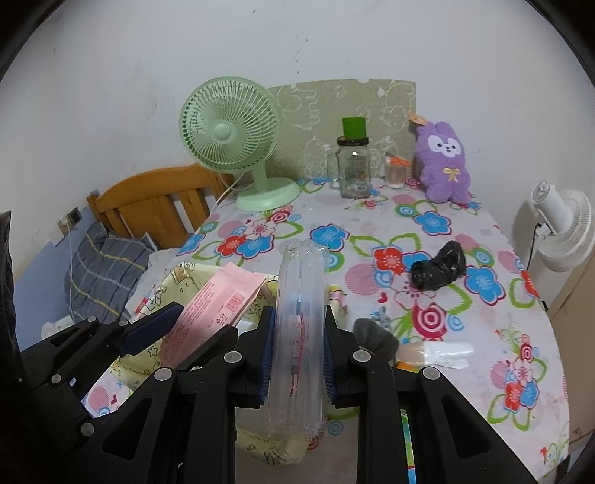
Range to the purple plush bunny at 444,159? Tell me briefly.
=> About 40.4 cm from the camera.
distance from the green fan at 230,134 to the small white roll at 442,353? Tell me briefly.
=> 46.8 cm
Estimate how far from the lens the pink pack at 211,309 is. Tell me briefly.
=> Roughly 13.9 cm from the viewpoint.
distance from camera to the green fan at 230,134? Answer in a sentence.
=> It's about 37.3 cm away.
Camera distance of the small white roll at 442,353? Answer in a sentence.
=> It's roughly 19.2 cm from the lens.
